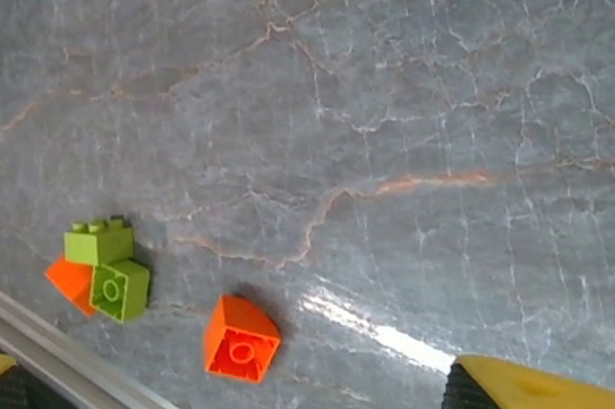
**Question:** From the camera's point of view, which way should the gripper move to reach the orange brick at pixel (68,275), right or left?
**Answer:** left

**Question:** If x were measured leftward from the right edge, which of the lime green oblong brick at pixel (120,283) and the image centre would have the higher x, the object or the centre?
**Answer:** the object

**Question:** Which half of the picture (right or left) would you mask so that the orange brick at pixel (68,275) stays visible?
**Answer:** right

